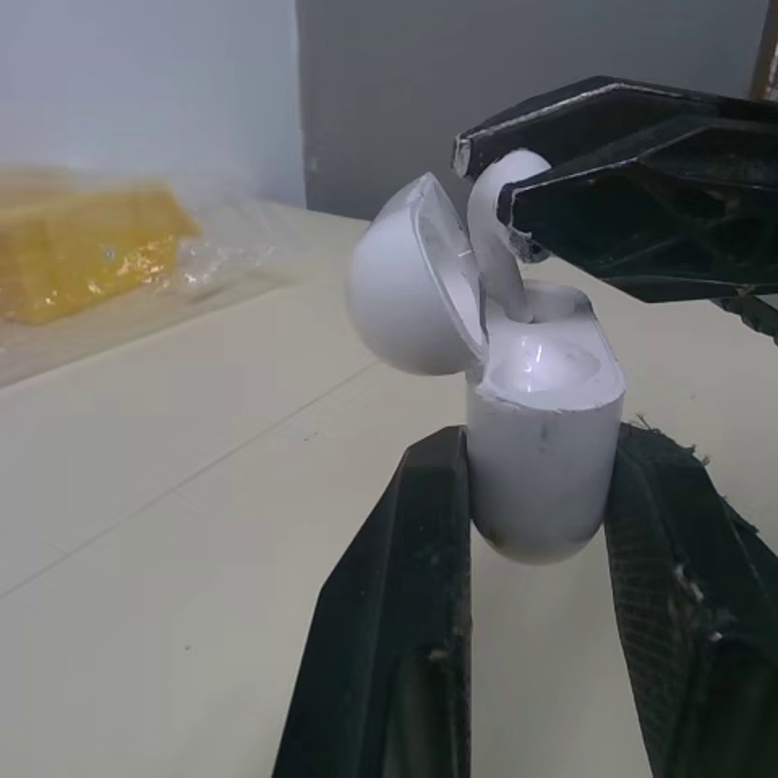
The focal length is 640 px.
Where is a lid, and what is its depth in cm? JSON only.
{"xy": [412, 282], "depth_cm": 7.5}
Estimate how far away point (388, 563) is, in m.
0.065
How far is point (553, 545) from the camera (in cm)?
8.5
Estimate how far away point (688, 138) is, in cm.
8.4
